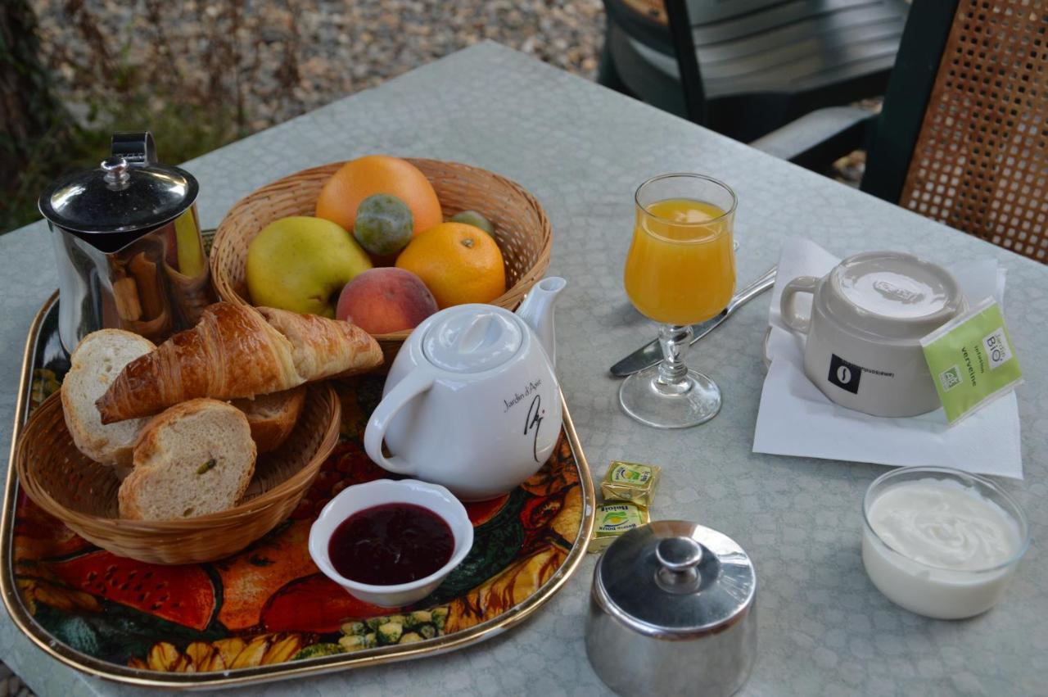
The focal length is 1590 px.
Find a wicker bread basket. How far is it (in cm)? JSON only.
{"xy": [453, 197], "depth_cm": 116.5}
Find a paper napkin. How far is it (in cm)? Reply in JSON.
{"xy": [867, 433], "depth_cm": 98.5}
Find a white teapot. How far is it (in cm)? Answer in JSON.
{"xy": [472, 398], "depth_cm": 89.7}
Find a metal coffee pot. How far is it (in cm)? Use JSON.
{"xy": [127, 246], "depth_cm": 97.1}
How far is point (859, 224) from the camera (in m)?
1.208
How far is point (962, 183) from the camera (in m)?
1.429
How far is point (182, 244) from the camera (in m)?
1.006
